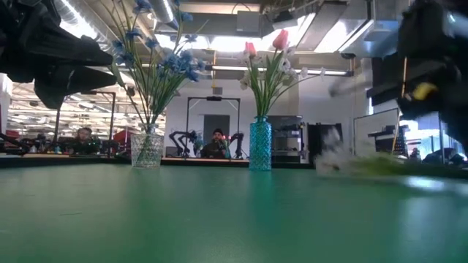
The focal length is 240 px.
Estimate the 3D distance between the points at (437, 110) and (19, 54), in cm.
54.0
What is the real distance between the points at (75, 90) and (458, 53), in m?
0.505
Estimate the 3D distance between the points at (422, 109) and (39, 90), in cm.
52.0
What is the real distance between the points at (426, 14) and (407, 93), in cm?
9.9
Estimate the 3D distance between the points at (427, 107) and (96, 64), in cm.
43.6
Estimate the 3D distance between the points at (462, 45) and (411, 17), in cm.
7.0
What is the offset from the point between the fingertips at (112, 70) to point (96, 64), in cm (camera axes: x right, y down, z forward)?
-0.6, 0.0, -2.6
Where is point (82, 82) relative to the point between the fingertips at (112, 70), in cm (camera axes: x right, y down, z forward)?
-4.1, 1.4, 0.5
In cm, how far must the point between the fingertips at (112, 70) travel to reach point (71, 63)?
4.7
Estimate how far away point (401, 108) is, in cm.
35.4
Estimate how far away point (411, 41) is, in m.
0.308
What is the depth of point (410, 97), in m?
0.347
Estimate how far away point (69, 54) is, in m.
0.252
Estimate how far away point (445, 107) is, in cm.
26.8
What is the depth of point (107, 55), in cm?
27.5
